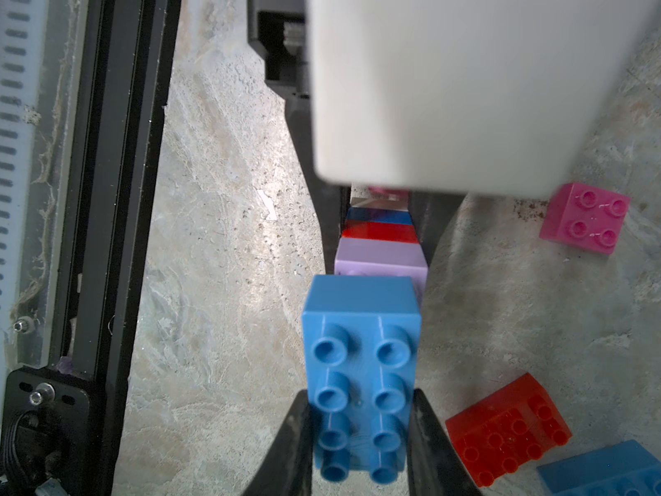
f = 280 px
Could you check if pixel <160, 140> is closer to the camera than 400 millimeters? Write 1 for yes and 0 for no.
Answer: 1
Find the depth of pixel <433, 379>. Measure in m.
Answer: about 0.182 meters
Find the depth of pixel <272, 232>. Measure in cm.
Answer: about 19.8 centimeters
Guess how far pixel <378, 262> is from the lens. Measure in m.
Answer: about 0.097 meters
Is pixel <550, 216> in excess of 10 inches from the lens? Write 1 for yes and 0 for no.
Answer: 0
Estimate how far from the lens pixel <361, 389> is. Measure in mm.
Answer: about 83 millimeters
